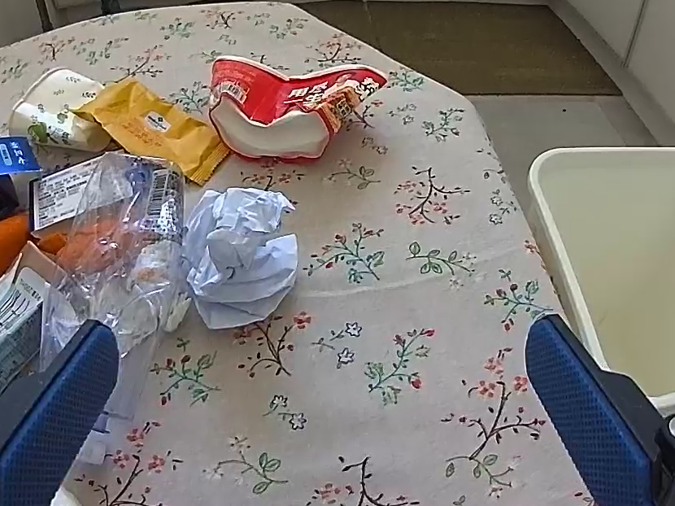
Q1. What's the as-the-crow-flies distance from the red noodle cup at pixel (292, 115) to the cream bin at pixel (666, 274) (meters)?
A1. Around 0.424 meters

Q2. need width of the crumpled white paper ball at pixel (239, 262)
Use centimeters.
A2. Around 6.7 centimeters

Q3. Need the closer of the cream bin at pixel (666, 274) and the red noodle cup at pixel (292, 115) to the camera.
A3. The red noodle cup

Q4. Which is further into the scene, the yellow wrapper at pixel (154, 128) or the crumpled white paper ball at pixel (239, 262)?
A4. The yellow wrapper

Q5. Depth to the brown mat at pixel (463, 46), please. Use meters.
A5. Around 1.012 meters

